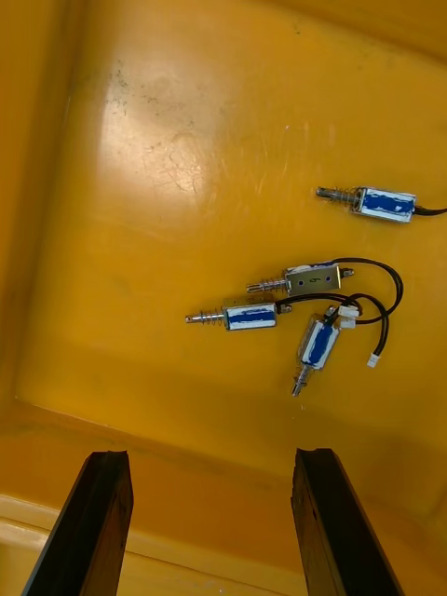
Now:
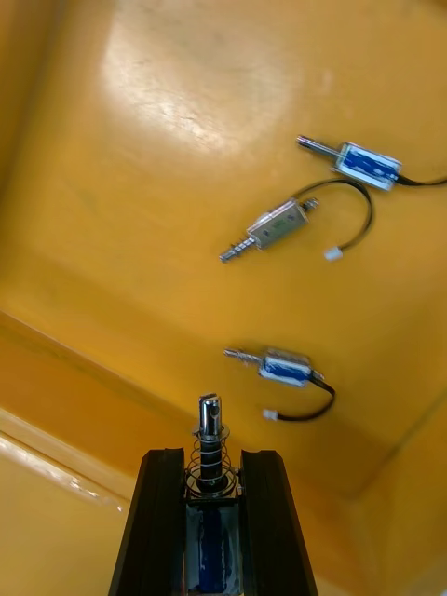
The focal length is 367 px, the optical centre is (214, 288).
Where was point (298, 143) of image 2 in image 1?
[317, 195]
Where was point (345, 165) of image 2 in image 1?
[365, 206]
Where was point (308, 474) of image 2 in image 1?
[383, 500]
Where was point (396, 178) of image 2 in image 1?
[413, 210]
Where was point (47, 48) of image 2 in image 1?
[58, 150]
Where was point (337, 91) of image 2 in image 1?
[342, 141]
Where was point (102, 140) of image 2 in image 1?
[126, 224]
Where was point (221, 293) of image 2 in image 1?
[267, 346]
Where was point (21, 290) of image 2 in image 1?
[64, 384]
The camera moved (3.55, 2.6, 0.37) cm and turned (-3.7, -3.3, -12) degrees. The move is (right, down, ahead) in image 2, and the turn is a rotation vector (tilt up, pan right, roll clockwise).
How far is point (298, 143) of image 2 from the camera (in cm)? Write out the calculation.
Same point in image 1: (317, 195)
Lens distortion: small
Without the rotation = (317, 195) rotated by (3.7, 3.3, 12) degrees = (362, 194)
Parallax in x = 362 - 298 = 64 px
Pixels from centre = 362 - 214 = 148 px
Depth = (focal length * move right - pixels from centre * move ahead) / parallax = (367 * 3.55 - 148 * 0.37) / 64 = (1302.85 - 54.76) / 64 = 1248.09 / 64 = 19.5 cm
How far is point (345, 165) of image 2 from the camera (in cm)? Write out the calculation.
Same point in image 1: (365, 206)
Lens distortion: small
Without the rotation = (365, 206) rotated by (3.7, 3.3, 12) degrees = (410, 215)
Parallax in x = 410 - 345 = 65 px
Pixels from centre = 410 - 214 = 196 px
Depth = (focal length * move right - pixels from centre * move ahead) / parallax = (367 * 3.55 - 196 * 0.37) / 65 = (1302.85 - 72.52) / 65 = 1230.33 / 65 = 18.9 cm
